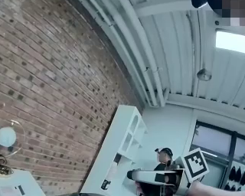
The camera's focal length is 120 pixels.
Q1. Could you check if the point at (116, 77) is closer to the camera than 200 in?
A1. Yep.

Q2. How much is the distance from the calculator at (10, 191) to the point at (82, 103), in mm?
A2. ~1047 mm.

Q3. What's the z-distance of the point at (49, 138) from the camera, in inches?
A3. ~33.9 in.

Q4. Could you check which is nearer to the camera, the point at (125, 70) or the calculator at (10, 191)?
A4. The calculator at (10, 191).

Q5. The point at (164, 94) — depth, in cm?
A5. ~272.8 cm.

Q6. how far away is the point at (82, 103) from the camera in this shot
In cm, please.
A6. ~121.7 cm.

